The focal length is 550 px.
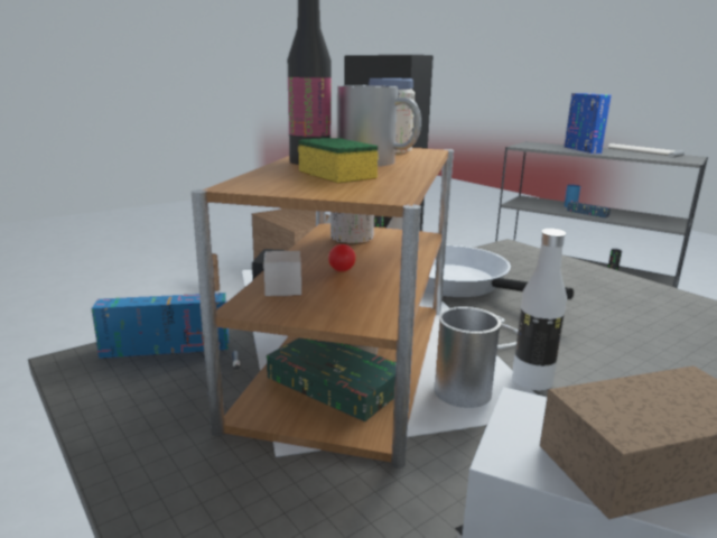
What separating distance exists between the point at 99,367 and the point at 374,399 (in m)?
0.440

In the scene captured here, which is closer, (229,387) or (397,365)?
(397,365)

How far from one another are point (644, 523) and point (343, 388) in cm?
39.8

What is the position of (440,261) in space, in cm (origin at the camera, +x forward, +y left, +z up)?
(100.4, -15.1, 1.3)

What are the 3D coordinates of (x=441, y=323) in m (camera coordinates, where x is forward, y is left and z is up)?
(0.744, -0.113, -0.074)

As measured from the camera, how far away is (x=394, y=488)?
1.996 ft

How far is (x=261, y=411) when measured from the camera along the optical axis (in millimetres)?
716

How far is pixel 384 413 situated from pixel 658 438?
396 mm

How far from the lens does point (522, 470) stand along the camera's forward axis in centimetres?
41.5

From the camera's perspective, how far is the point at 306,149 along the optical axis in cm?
68.5

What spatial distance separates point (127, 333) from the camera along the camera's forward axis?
2.821ft

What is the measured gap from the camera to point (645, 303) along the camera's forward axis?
112.1 cm

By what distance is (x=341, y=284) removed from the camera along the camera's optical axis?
0.746 metres

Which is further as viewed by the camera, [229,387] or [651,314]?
[651,314]

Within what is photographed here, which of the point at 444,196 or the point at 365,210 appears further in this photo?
the point at 444,196

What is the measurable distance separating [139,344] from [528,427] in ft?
2.087

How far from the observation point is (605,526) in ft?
1.254

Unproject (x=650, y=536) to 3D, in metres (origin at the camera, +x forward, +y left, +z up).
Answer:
(0.370, -0.197, -0.180)

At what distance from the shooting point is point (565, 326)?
39.71 inches

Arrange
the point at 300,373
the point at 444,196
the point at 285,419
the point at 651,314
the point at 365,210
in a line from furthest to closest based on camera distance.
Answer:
the point at 651,314 → the point at 444,196 → the point at 300,373 → the point at 285,419 → the point at 365,210

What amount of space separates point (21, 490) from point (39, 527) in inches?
7.69

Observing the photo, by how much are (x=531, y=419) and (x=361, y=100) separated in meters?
0.463

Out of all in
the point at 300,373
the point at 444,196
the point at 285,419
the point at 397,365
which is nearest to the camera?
the point at 397,365
